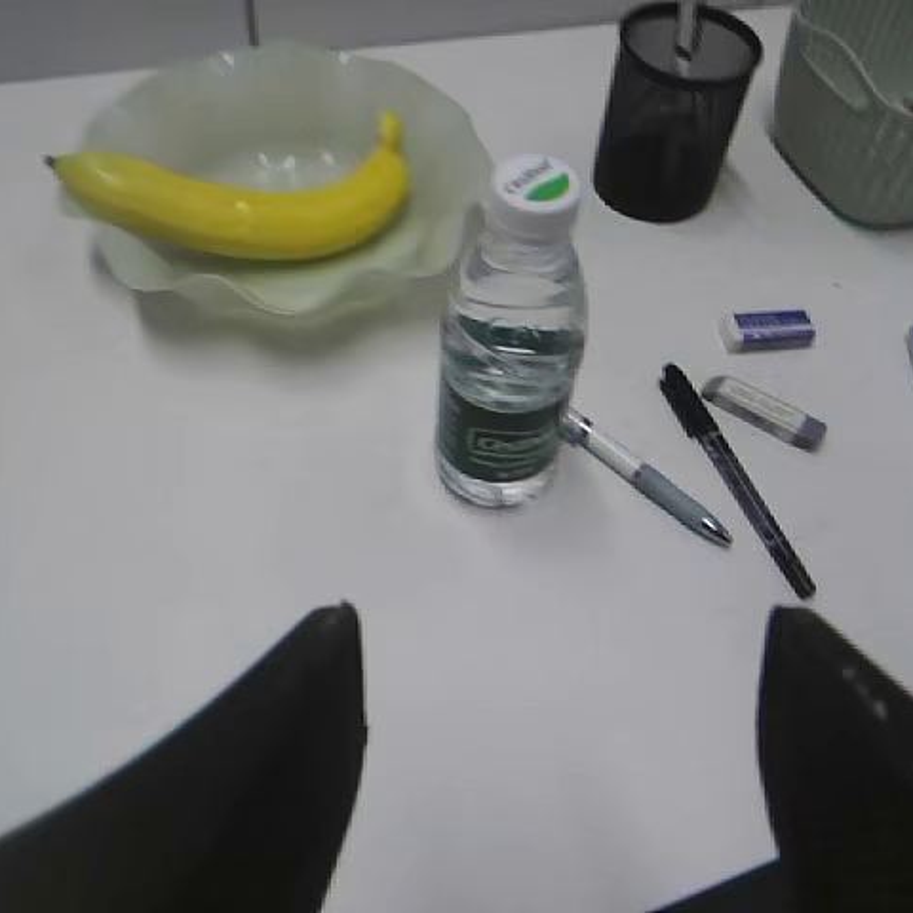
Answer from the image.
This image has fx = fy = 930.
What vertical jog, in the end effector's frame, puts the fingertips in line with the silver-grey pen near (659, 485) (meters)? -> down 0.115 m
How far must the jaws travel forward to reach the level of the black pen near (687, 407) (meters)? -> 0.346 m
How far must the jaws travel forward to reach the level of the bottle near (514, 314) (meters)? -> 0.230 m
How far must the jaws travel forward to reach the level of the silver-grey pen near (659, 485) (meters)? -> 0.302 m
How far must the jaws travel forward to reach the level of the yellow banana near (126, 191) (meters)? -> 0.367 m
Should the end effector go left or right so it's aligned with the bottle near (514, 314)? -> left
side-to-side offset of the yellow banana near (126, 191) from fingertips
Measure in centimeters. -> left 20.6 cm
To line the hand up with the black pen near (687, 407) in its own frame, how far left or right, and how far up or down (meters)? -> right 0.071 m, down 0.091 m
